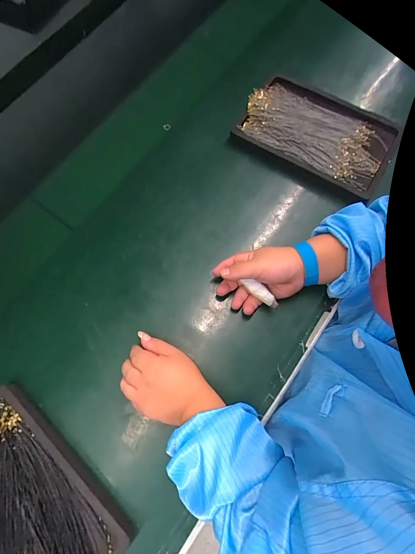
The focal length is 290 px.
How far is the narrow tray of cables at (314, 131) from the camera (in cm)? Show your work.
Endpoints: (249, 96), (386, 166)
Physical size: about 24.7 cm
Size in the image = sqrt((386 - 249)^2 + (166 - 96)^2) = 154 px
Depth = focal length * physical size / size in the image = 290 * 24.7 / 154 = 46.5 cm
